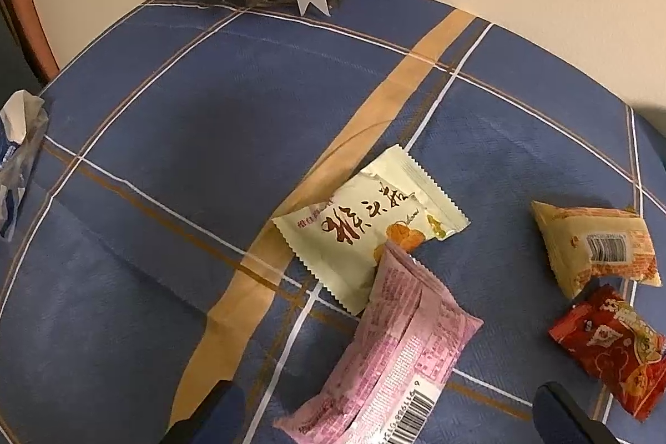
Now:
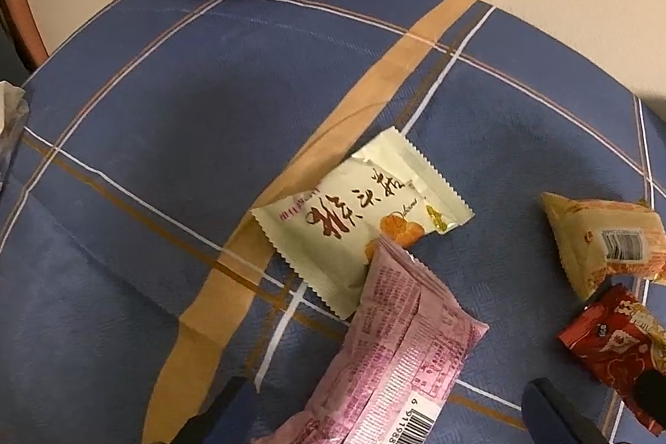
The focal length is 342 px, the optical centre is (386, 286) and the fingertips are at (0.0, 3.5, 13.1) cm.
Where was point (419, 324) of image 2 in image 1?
[420, 316]
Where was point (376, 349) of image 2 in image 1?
[384, 337]
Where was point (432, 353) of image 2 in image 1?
[432, 341]
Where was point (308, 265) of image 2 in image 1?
[323, 268]
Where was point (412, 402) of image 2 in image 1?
[415, 383]
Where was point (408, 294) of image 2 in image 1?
[411, 291]
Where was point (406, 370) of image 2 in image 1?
[410, 355]
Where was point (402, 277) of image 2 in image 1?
[406, 276]
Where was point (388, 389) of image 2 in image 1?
[394, 372]
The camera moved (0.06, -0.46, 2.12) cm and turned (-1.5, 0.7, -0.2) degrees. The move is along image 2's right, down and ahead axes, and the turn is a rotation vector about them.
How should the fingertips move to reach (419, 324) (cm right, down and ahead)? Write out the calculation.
Same point in image 1: (420, 316)
Lens distortion: small
Without the rotation = (420, 316) rotated by (1.5, -0.7, 0.2) degrees = (416, 307)
Shift in y = 307 - 324 = -17 px
Pixels from centre = 307 - 286 = 21 px
Depth = (focal length * move down - pixels from centre * move ahead) / shift = (342 * (-0.46) - 21 * 2.12) / (-17) = (-157.32 - 44.52) / (-17) = -201.84 / (-17) = 11.9 cm
Right of the camera = (x - centre x) * depth / focal length = (419 - 386) * 11.9 / 342 = 1.1 cm
Down from the camera = (y - centre y) * depth / focal length = (324 - 286) * 11.9 / 342 = 1.3 cm
From the fingertips = (right, down, depth) - fingertips = (1.1, 1.3, 11.9) - (0.0, 3.5, 13.1) = (1.1, -2.2, -1.2) cm
Is that point where the fingertips would close? no
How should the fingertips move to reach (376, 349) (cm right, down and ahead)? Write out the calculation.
Same point in image 1: (384, 337)
Lens distortion: small
Without the rotation = (384, 337) rotated by (1.5, -0.7, 0.2) degrees = (380, 328)
Shift in y = 328 - 349 = -21 px
Pixels from centre = 328 - 286 = 42 px
Depth = (focal length * move down - pixels from centre * move ahead) / shift = (342 * (-0.46) - 42 * 2.12) / (-21) = (-157.32 - 89.04) / (-21) = -246.36 / (-21) = 11.7 cm
Right of the camera = (x - centre x) * depth / focal length = (376 - 386) * 11.7 / 342 = -0.3 cm
Down from the camera = (y - centre y) * depth / focal length = (349 - 286) * 11.7 / 342 = 2.2 cm
From the fingertips = (right, down, depth) - fingertips = (-0.3, 2.2, 11.7) - (0.0, 3.5, 13.1) = (-0.3, -1.3, -1.4) cm
Is that point where the fingertips would close? maybe
